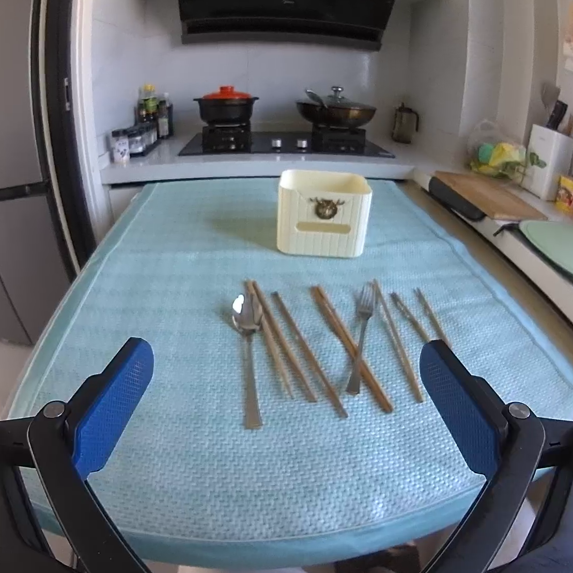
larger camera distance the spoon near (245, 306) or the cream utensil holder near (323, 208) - the cream utensil holder
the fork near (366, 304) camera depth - 45.5 cm
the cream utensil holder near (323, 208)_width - 15.3 cm
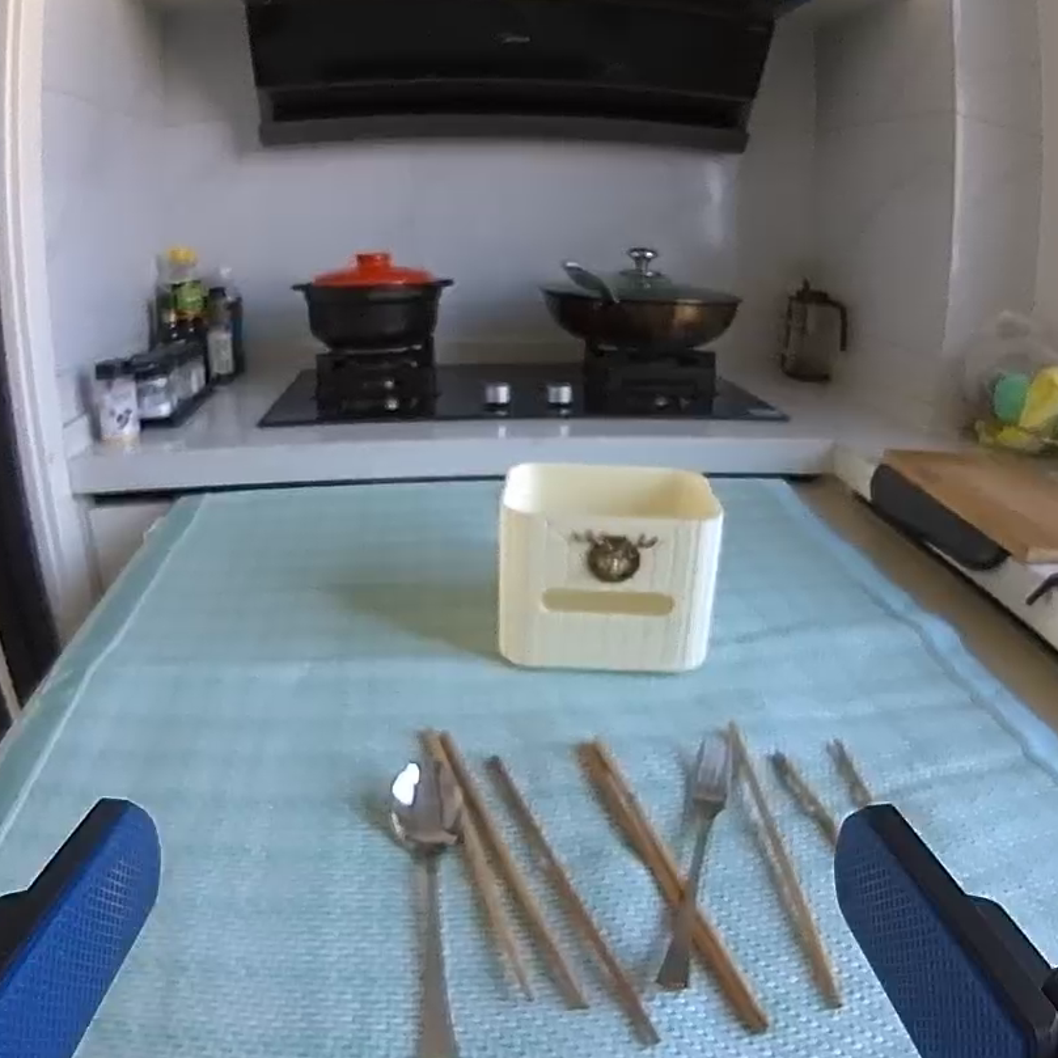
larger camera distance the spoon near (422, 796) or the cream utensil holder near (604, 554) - the cream utensil holder
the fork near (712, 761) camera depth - 49.1 cm
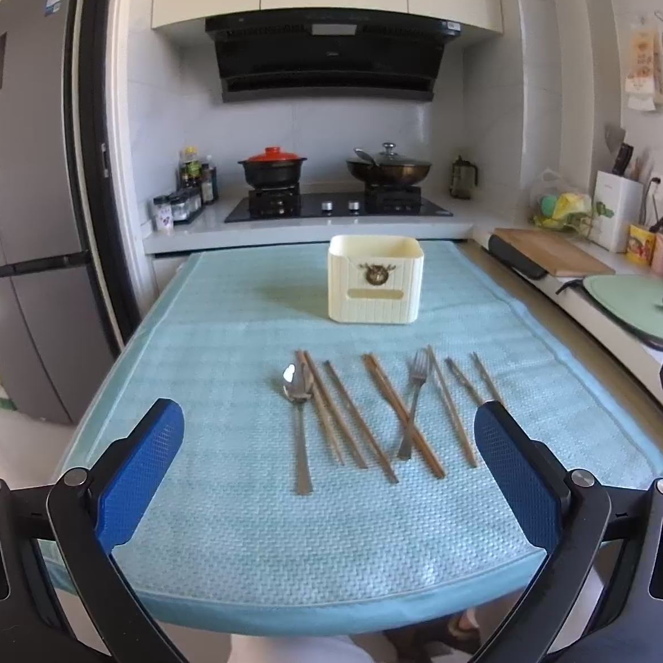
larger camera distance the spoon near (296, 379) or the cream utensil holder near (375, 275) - the cream utensil holder
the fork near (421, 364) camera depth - 48.8 cm
